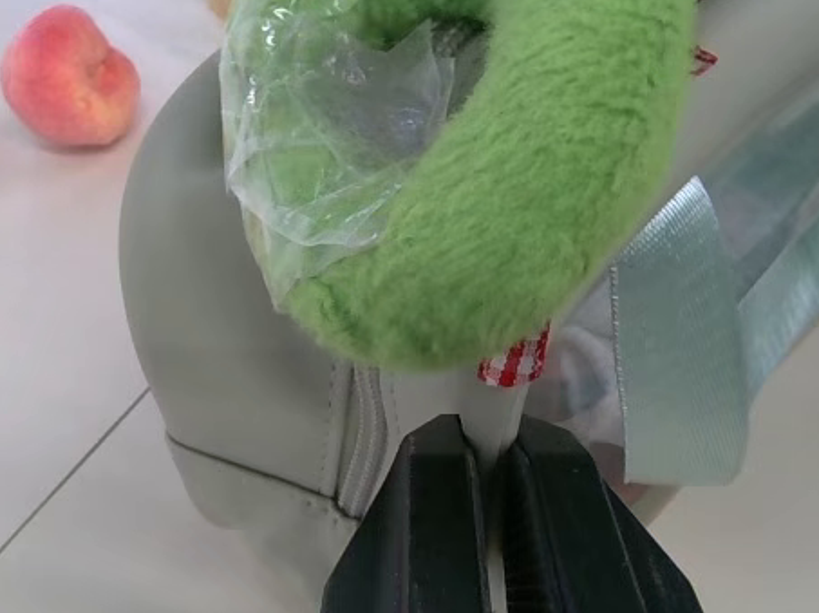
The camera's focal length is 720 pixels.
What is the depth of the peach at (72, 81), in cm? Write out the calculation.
True size ~ 5.5 cm
Edge pixels: (25, 124), (111, 47)
Size in pixels = sqrt((111 - 25)**2 + (124 - 47)**2) = 115 px
Depth = focal length * true size / size in pixels = 720 * 5.5 / 115 = 34.4 cm
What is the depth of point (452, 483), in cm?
7.6
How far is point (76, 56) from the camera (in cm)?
32.3
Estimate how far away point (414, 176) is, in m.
0.07
